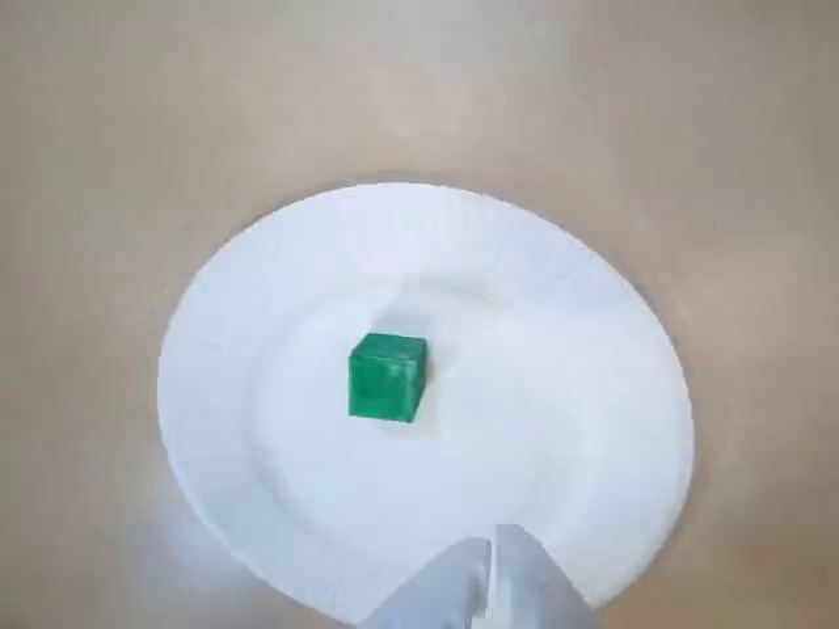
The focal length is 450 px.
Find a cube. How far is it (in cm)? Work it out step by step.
Location: (387, 378)
Opposite edges: (381, 420), (392, 334)
Span in the image = sqrt((392 - 381)^2 + (420 - 334)^2) = 87 px
Real span ≈ 3.0 cm
Distance = focal length * real span / span in the image = 450 * 3.0 / 87 = 15.5 cm
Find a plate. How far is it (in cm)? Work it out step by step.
Location: (590, 395)
Opposite edges: (157, 406), (691, 406)
Span in the image = 691 - 157 = 534 px
Real span ≈ 19.0 cm
Distance = focal length * real span / span in the image = 450 * 19.0 / 534 = 16.0 cm
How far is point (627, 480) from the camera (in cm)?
16.7
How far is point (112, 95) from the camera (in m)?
0.14
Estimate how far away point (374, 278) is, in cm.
15.2
